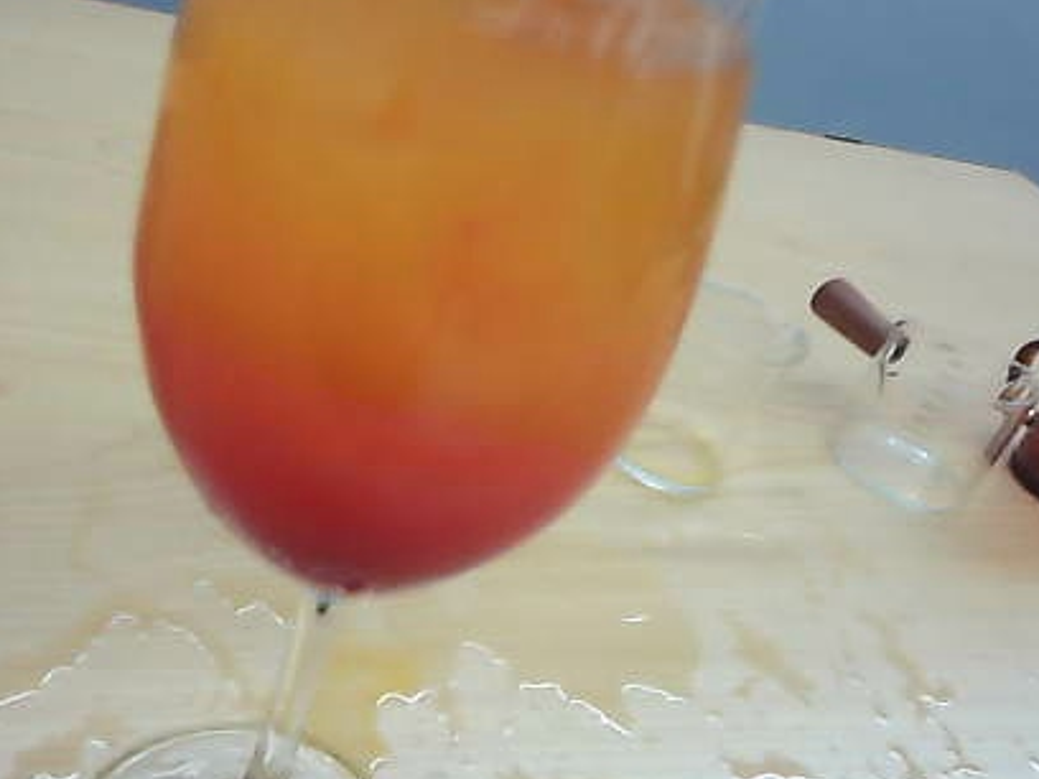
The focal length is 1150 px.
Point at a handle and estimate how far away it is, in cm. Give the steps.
Location: (841, 306)
Endpoints: (820, 286), (884, 344)
Span in the image = √((884 - 820)² + (344 - 286)²) = 86 px
Physical span ≈ 3.9 cm
Depth = focal length × physical span / span in the image = 1150 × 3.9 / 86 = 52.2 cm
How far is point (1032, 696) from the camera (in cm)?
38.0
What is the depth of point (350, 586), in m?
0.17
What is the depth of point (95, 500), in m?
0.33
